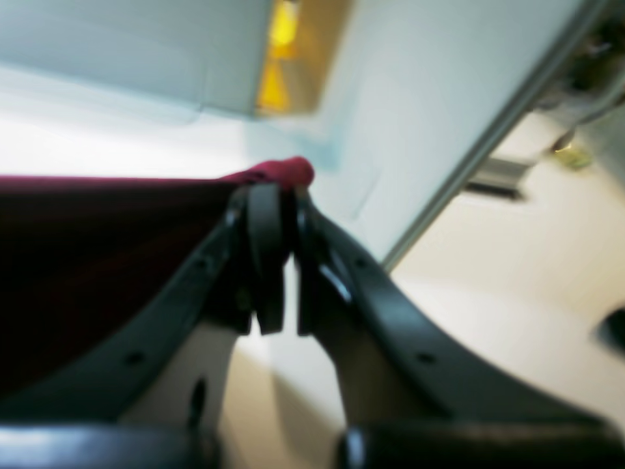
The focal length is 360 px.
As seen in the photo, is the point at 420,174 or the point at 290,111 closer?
the point at 420,174

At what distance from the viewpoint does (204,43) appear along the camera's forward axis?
54.6 cm

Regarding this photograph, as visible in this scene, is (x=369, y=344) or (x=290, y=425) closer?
(x=369, y=344)

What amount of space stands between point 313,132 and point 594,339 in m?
0.556

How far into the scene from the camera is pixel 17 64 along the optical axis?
516 millimetres

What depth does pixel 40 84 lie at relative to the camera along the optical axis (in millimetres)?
525

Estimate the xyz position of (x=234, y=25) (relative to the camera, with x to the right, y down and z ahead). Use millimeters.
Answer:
(-121, -320, 537)

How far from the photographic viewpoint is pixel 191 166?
521 millimetres

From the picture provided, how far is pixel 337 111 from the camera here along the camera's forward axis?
23.37 inches

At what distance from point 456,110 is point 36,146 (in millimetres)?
514

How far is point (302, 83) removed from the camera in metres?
0.744

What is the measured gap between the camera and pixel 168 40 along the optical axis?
53.4 cm

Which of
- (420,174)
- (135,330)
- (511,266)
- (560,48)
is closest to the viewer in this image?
(135,330)

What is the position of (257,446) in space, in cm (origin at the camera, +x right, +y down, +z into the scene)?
(-4.8, 18.2, 30.3)

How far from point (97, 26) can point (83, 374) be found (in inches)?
24.71

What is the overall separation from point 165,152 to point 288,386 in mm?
378

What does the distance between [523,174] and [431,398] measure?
0.934 m

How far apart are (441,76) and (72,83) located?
554 mm

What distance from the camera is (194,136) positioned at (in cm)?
57.1

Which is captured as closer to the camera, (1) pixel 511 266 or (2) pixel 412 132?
(2) pixel 412 132

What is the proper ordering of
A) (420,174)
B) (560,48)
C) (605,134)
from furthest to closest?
(605,134)
(420,174)
(560,48)

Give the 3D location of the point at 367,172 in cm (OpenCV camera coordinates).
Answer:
(7.5, -8.5, 50.4)

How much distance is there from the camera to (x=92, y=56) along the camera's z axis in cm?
53.0
